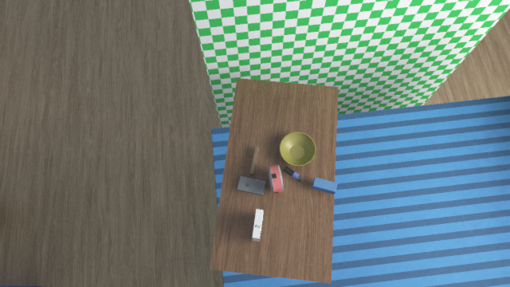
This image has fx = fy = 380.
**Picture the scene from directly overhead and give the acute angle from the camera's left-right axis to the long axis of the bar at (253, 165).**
about 78°

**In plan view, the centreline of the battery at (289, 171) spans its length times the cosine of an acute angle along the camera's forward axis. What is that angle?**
about 51°

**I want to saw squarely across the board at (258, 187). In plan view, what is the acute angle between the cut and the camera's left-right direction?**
about 75°

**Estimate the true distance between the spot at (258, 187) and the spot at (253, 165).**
about 3 inches

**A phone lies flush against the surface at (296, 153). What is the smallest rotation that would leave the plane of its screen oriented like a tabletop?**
about 1°

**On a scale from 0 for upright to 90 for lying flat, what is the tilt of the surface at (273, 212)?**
about 90°

